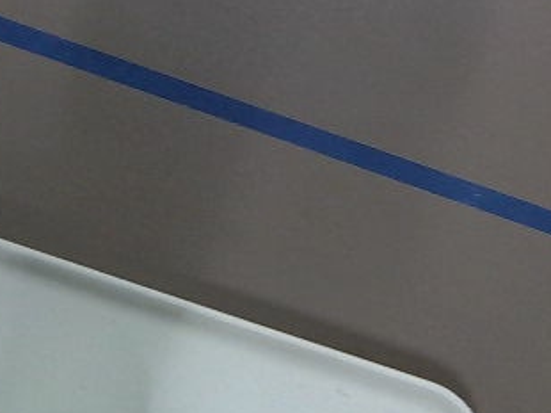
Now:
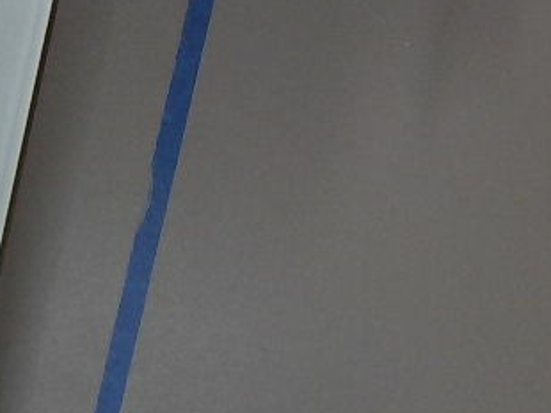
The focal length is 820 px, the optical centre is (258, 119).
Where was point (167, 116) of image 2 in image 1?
out of view
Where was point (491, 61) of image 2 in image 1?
out of view
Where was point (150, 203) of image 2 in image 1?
out of view
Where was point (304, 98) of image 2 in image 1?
out of view
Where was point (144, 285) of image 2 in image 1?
out of view
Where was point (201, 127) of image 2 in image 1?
out of view
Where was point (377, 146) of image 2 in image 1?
out of view
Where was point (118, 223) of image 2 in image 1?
out of view
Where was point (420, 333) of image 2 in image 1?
out of view
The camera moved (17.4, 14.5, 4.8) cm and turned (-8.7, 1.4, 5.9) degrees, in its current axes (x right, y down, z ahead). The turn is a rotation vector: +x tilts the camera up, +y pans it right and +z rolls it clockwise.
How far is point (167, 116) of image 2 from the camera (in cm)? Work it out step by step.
Same point in image 1: out of view, so can't triangulate
Depth: about 33.3 cm
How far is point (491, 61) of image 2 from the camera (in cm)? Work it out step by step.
Same point in image 1: out of view, so can't triangulate
Depth: about 34.4 cm
